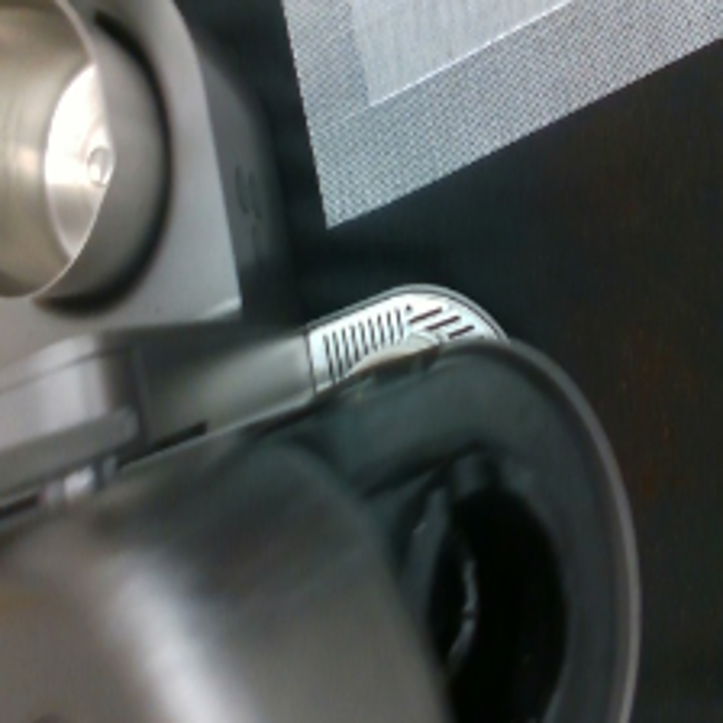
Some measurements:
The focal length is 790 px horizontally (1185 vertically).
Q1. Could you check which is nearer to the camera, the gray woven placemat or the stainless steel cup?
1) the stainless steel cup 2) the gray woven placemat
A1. 1

